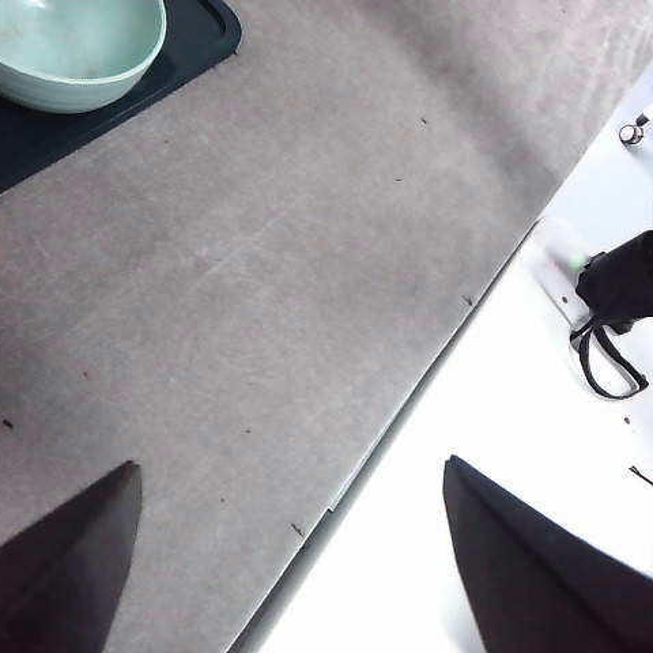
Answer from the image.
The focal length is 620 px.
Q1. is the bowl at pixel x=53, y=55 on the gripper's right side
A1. No.

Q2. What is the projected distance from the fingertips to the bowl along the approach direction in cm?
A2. Approximately 30.4cm.

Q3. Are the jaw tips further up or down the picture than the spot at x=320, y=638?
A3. Up.

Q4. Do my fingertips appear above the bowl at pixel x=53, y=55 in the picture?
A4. No.

